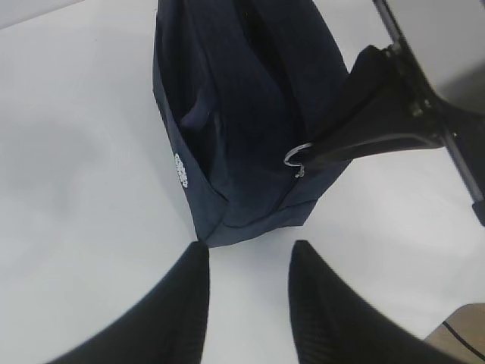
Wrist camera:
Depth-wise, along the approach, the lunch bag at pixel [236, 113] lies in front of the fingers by 14 centimeters.
